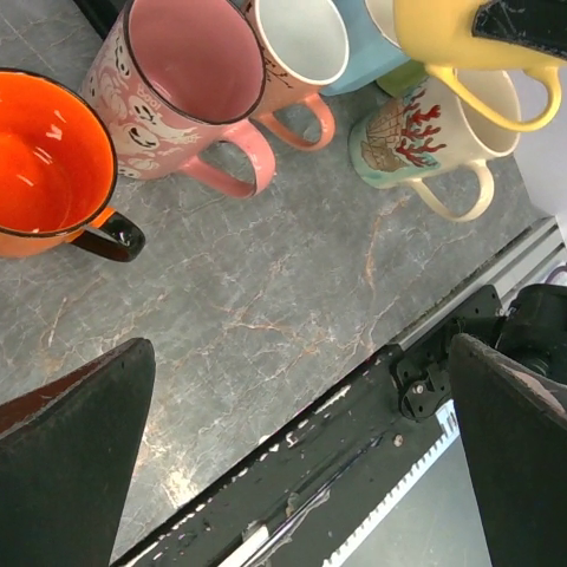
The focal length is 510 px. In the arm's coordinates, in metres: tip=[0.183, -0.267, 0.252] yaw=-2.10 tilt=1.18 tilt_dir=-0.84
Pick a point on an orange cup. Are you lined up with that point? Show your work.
Orange cup: pixel (17, 147)
Where the gripper would land if it went straight down: (91, 370)
Error right in the picture ~ -0.059 m
Error up in the picture ~ 0.133 m
Picture right, in the arm's axes = (cos(yaw), sin(yaw)) = (cos(-2.10), sin(-2.10)) = (-0.505, -0.863)
Picture up, in the arm's axes = (-sin(yaw), cos(yaw)) = (0.863, -0.505)
Move = error right * picture right + error up * picture up = -0.059 * (-0.505, -0.863) + 0.133 * (0.863, -0.505) = (0.145, -0.016) m
New position = tip + move = (0.183, -0.267) + (0.145, -0.016) = (0.328, -0.283) m
Distance to move = sqrt(0.145**2 + (-0.016)**2) = 0.146 m
Lined up (within 0.02 m)? 0.146 >= 0.02, so no
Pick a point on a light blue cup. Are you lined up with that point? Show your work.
Light blue cup: pixel (376, 56)
Where the gripper would land if it went straight down: (91, 370)
Error right in the picture ~ 0.178 m
Error up in the picture ~ 0.250 m
Picture right, in the arm's axes = (cos(yaw), sin(yaw)) = (cos(-2.10), sin(-2.10)) = (-0.505, -0.863)
Picture up, in the arm's axes = (-sin(yaw), cos(yaw)) = (0.863, -0.505)
Move = error right * picture right + error up * picture up = 0.178 * (-0.505, -0.863) + 0.250 * (0.863, -0.505) = (0.126, -0.280) m
New position = tip + move = (0.183, -0.267) + (0.126, -0.280) = (0.309, -0.547) m
Distance to move = sqrt(0.126**2 + (-0.280)**2) = 0.307 m
Lined up (within 0.02 m)? 0.307 >= 0.02, so no
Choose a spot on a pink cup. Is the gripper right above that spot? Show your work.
Pink cup: pixel (174, 82)
Where the gripper would land if it went straight down: (91, 370)
Error right in the picture ~ 0.032 m
Error up in the picture ~ 0.203 m
Picture right, in the arm's axes = (cos(yaw), sin(yaw)) = (cos(-2.10), sin(-2.10)) = (-0.505, -0.863)
Picture up, in the arm's axes = (-sin(yaw), cos(yaw)) = (0.863, -0.505)
Move = error right * picture right + error up * picture up = 0.032 * (-0.505, -0.863) + 0.203 * (0.863, -0.505) = (0.159, -0.130) m
New position = tip + move = (0.183, -0.267) + (0.159, -0.130) = (0.342, -0.397) m
Distance to move = sqrt(0.159**2 + (-0.130)**2) = 0.205 m
Lined up (within 0.02 m)? 0.205 >= 0.02, so no
